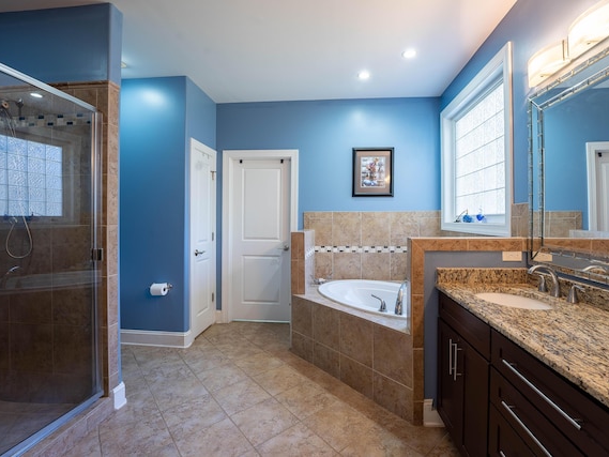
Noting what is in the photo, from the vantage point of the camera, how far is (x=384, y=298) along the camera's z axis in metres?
2.95

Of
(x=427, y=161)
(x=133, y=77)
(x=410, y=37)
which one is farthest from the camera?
(x=427, y=161)

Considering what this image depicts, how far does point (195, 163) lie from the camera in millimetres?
2865

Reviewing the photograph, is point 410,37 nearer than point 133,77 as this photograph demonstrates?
Yes

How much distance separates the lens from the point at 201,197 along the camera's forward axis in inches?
120

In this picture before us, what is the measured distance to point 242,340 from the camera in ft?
9.42

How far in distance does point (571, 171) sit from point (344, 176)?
2081 millimetres

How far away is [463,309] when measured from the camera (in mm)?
1383

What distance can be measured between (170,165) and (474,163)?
2762 mm

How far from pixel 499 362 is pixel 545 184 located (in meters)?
1.03

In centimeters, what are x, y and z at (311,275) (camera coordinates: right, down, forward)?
(8, 50, 309)

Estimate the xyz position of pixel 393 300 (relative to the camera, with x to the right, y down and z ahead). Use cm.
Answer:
(87, 70, 290)

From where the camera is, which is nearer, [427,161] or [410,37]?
[410,37]

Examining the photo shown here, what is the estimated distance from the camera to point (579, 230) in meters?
1.37

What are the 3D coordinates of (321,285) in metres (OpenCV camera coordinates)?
(0.17, 0.57, 2.93)

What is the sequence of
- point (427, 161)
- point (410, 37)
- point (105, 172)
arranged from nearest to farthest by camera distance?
1. point (105, 172)
2. point (410, 37)
3. point (427, 161)

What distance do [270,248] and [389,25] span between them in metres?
2.35

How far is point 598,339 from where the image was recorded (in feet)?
3.07

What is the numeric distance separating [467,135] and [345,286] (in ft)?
6.11

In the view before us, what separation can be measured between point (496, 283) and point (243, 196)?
2594 mm

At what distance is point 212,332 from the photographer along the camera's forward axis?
10.1 ft

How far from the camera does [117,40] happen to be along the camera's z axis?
187cm

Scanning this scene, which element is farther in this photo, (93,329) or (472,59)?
(472,59)
